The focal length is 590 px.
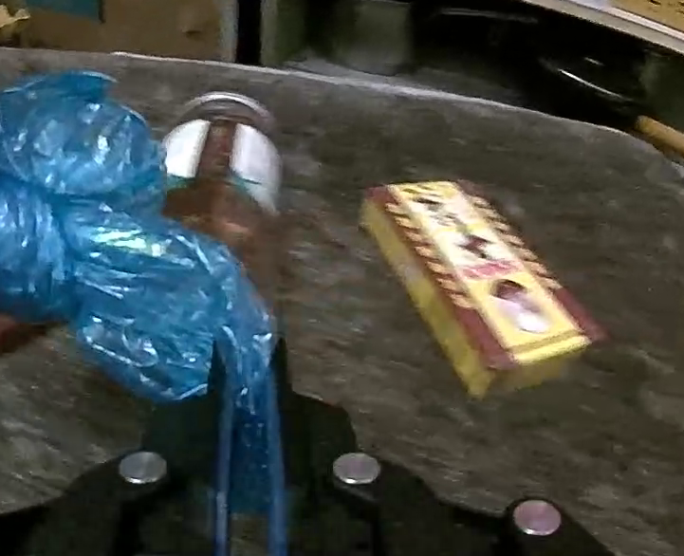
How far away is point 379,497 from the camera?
0.08 meters

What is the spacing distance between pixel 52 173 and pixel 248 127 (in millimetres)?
147

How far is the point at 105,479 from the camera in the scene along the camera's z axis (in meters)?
0.07

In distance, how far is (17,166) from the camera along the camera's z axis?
0.395ft

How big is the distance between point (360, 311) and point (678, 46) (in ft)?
1.95

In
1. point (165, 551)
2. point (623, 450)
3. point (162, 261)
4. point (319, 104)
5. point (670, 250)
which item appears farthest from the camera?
point (319, 104)

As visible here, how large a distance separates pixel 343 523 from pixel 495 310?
0.550 ft

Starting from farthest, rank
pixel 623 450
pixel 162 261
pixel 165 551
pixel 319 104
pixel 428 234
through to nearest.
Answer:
1. pixel 319 104
2. pixel 428 234
3. pixel 623 450
4. pixel 162 261
5. pixel 165 551

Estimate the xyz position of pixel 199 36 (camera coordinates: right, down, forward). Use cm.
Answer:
(-16.6, -28.9, 64.3)

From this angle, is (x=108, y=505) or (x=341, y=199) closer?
(x=108, y=505)

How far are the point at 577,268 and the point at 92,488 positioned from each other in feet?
0.88

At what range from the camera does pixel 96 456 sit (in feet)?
0.58

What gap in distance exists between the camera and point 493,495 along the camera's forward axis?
0.621ft

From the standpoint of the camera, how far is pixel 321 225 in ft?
0.96

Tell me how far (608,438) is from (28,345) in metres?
0.23

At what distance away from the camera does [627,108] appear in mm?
689

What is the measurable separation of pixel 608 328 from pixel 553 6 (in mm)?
505

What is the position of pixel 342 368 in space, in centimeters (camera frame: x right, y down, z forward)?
(0.1, 3.5, 22.5)

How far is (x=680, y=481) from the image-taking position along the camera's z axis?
0.638 ft

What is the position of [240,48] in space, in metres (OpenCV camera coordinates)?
(-0.132, -0.308, 0.736)

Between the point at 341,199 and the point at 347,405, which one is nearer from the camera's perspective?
the point at 347,405

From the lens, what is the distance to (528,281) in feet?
0.81
